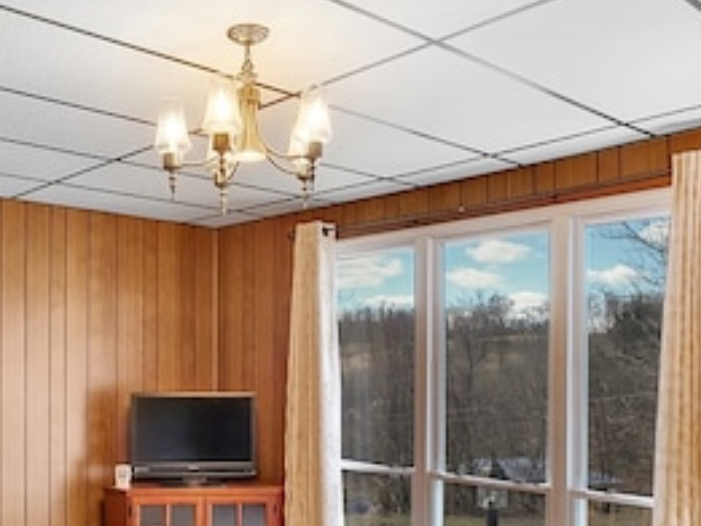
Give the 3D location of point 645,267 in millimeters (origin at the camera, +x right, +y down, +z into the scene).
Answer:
(1381, 38, 4246)

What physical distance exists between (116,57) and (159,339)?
3.20 metres

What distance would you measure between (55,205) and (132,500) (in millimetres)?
1868

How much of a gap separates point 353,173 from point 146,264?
1.86 m

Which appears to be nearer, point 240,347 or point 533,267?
point 533,267

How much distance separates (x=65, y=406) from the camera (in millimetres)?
5134

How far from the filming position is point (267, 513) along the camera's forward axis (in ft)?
16.8

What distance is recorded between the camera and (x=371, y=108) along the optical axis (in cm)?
341

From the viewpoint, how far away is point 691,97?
3.43 meters

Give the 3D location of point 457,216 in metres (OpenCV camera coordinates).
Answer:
(0.56, -0.23, 4.72)

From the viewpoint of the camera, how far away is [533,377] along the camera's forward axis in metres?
4.49

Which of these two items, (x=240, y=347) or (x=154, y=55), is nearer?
(x=154, y=55)

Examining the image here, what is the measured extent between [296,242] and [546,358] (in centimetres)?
167

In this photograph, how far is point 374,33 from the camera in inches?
106

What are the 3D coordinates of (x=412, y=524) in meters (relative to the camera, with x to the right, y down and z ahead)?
(0.35, 1.51, 4.82)

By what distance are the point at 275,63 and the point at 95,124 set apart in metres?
1.02

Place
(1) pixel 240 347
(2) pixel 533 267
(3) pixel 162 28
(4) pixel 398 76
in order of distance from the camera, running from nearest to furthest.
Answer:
(3) pixel 162 28, (4) pixel 398 76, (2) pixel 533 267, (1) pixel 240 347

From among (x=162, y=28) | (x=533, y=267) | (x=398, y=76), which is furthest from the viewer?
(x=533, y=267)

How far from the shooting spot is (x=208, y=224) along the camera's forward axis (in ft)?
19.3

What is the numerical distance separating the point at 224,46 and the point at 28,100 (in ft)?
3.07

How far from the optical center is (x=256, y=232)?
5733mm

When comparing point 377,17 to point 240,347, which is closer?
point 377,17

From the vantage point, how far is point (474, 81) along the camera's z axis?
124 inches
